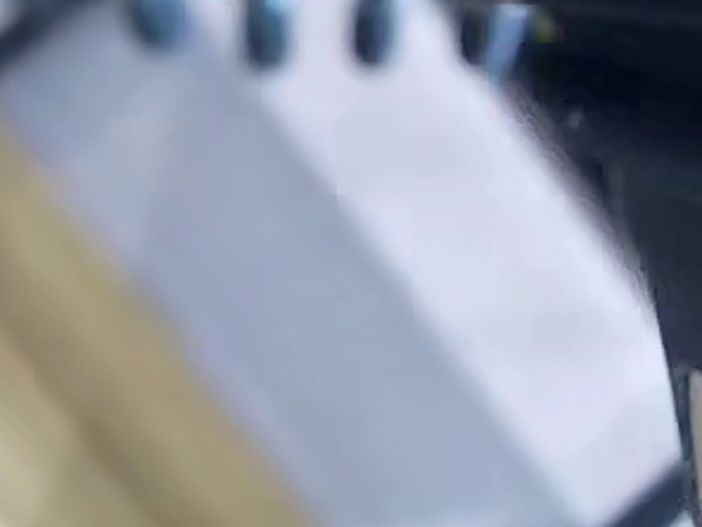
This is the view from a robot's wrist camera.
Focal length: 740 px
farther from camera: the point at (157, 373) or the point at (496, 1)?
The point at (157, 373)

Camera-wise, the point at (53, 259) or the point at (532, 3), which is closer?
The point at (532, 3)

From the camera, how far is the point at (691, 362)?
Roughly 3.8 inches

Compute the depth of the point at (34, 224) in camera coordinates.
Roughly 22.0 inches

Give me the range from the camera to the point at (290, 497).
Roughly 23.8 inches

